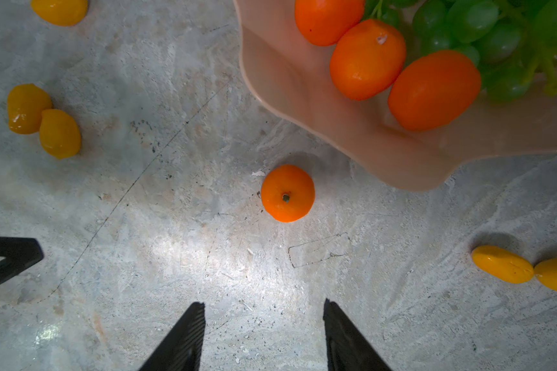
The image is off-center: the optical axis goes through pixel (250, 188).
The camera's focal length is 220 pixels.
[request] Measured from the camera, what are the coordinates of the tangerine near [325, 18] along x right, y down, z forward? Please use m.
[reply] 0.036, -0.093, 0.125
